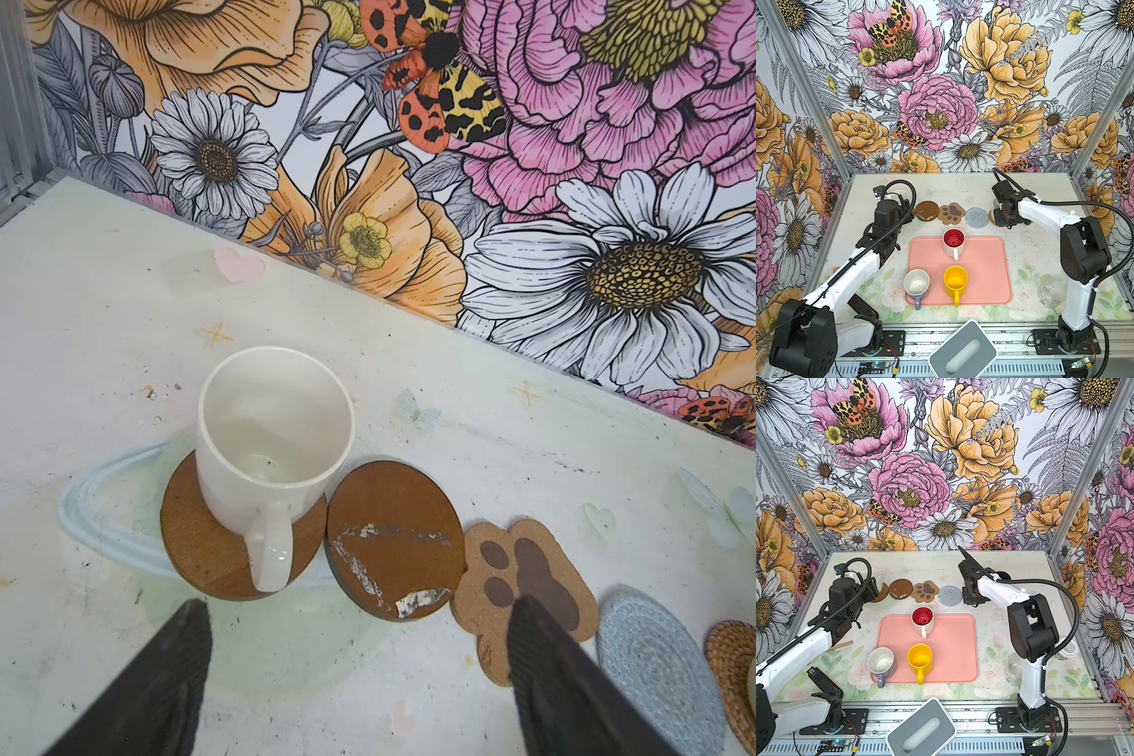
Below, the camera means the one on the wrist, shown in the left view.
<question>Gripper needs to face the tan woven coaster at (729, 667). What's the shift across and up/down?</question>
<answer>Go 11.9 inches right and 10.7 inches down.</answer>
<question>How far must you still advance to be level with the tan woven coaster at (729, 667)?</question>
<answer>Around 6.1 inches forward.</answer>
